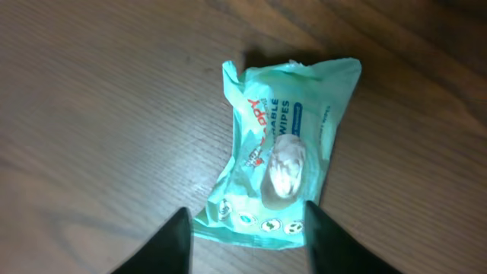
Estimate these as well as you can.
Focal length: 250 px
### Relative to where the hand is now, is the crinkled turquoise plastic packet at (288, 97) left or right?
right

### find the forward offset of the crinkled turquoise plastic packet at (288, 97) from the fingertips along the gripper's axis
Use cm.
4.9 centimeters

